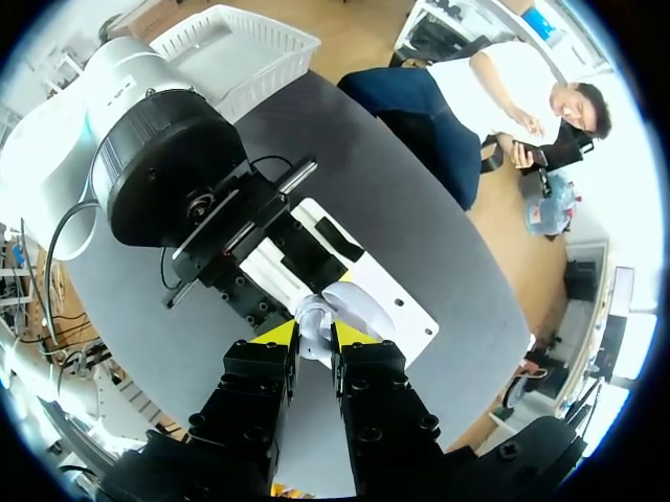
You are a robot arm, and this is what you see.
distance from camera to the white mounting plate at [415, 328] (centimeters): 30.8
